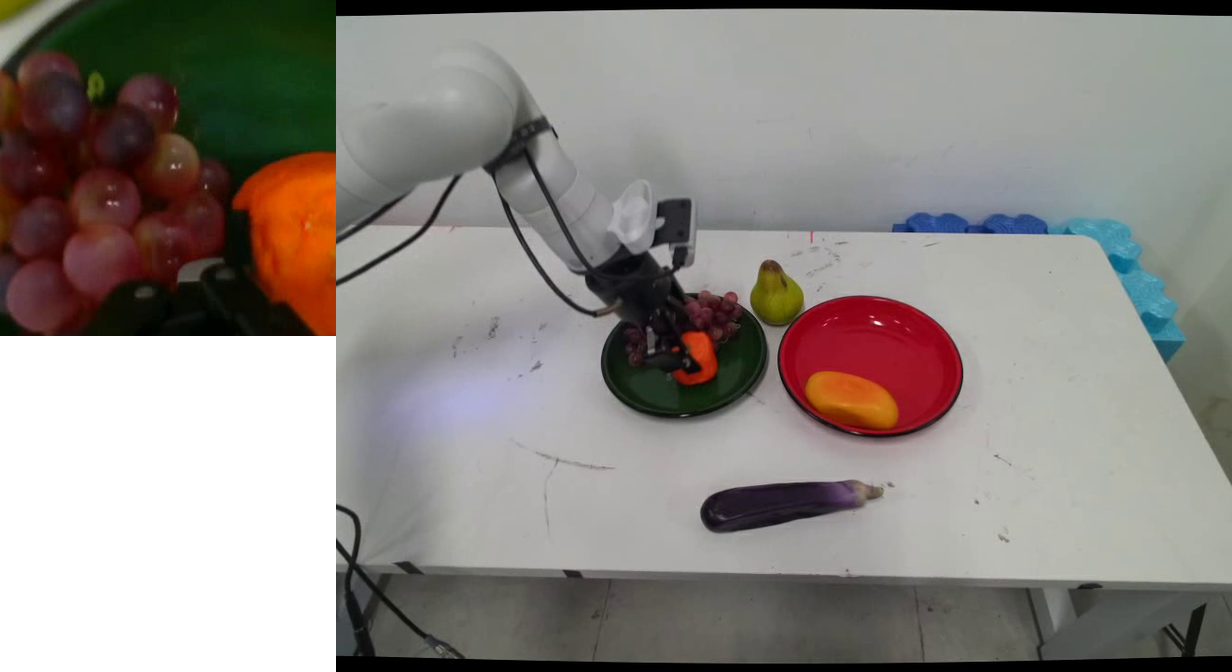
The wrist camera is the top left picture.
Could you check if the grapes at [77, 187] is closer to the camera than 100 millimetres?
No.
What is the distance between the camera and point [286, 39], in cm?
23.6 centimetres.
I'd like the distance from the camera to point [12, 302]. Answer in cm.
19.9 centimetres.
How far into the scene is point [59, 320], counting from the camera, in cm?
19.8 centimetres.
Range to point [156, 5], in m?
0.232 metres.
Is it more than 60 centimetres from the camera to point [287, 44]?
No.
